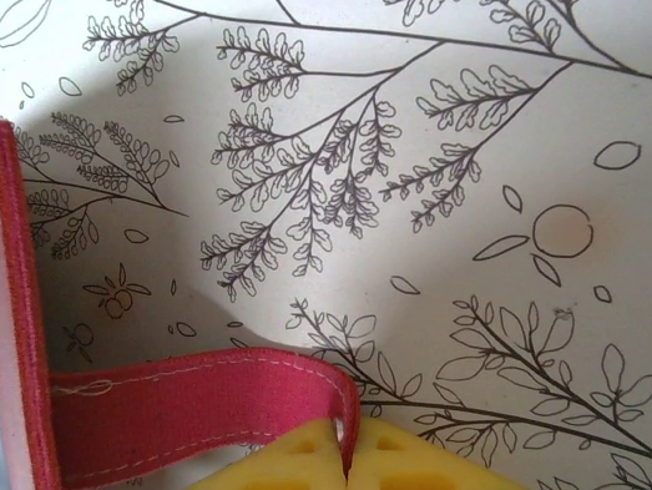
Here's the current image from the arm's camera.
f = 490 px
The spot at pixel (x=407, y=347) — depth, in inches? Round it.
4 inches
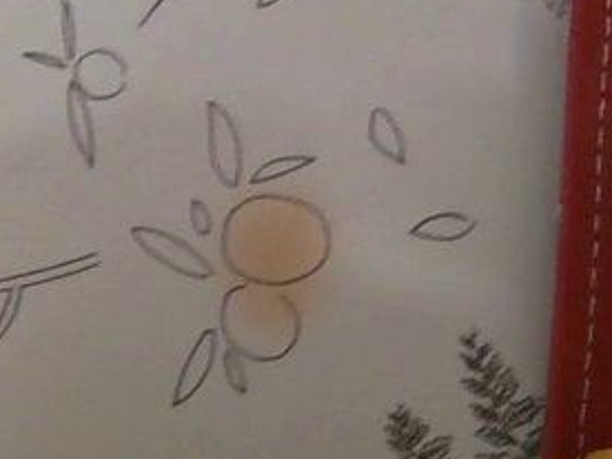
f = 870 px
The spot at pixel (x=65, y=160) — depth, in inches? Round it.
4 inches
